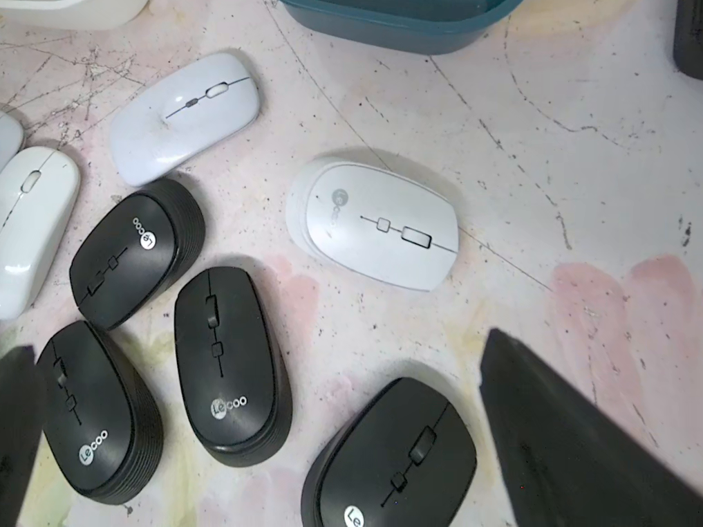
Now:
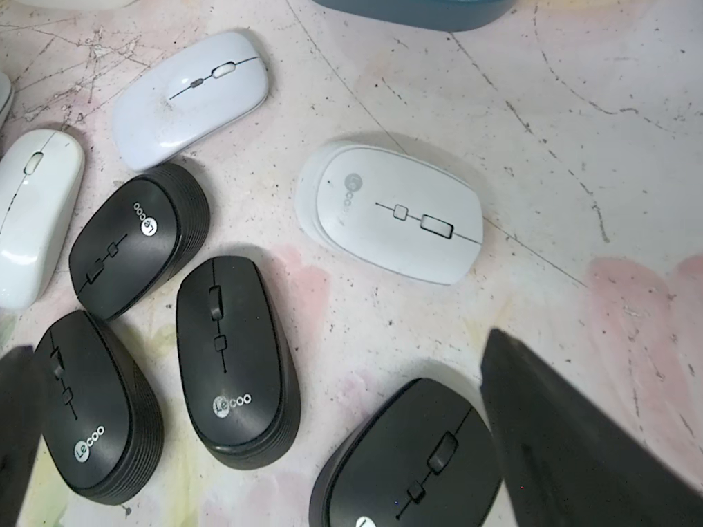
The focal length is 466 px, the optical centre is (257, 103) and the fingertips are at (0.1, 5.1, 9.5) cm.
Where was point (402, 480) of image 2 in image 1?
[386, 472]
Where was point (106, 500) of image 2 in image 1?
[109, 500]
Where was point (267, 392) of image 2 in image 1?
[262, 394]
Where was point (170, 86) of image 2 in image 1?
[166, 105]
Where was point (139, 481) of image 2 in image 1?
[141, 480]
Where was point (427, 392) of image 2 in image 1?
[409, 390]
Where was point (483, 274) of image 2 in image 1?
[459, 280]
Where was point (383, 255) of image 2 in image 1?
[367, 264]
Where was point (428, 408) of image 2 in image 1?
[410, 404]
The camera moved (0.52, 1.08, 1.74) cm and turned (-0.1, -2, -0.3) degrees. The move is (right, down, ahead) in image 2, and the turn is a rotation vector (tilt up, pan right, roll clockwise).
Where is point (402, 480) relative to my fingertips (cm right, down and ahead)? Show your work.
Match in image 1: (386, 472)
Lens distortion: small
Corrected for the turn = (386, 472) rotated by (0.1, 2, 0.3) degrees = (402, 475)
Shift in y = 475 - 480 = -5 px, too small to triangulate
Depth by eye ≈ 21.4 cm
Right of the camera ≈ 6.7 cm
Down from the camera ≈ 16.2 cm
From the fingertips = (right, down, depth) - fingertips = (6.7, 16.2, 21.4) - (0.1, 5.1, 9.5) = (6.6, 11.1, 11.9) cm
Between the fingers? no
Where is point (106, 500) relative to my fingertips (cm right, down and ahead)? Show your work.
Match in image 1: (109, 500)
Lens distortion: small
Corrected for the turn = (109, 500) rotated by (0.1, 2, 0.3) degrees = (125, 494)
Shift in x = 125 - 106 = 19 px
Pixels from centre = 125 - 257 = -132 px
Depth = (focal length * move right - pixels from centre * move ahead) / shift = (466 * 0.52 - (-132) * 1.74) / 19 = (242.32 - (-229.68)) / 19 = 472 / 19 = 24.8 cm
Right of the camera ≈ -8.1 cm
Down from the camera ≈ 19.7 cm
From the fingertips = (right, down, depth) - fingertips = (-8.1, 19.7, 24.8) - (0.1, 5.1, 9.5) = (-8.2, 14.6, 15.3) cm
Between the fingers? no
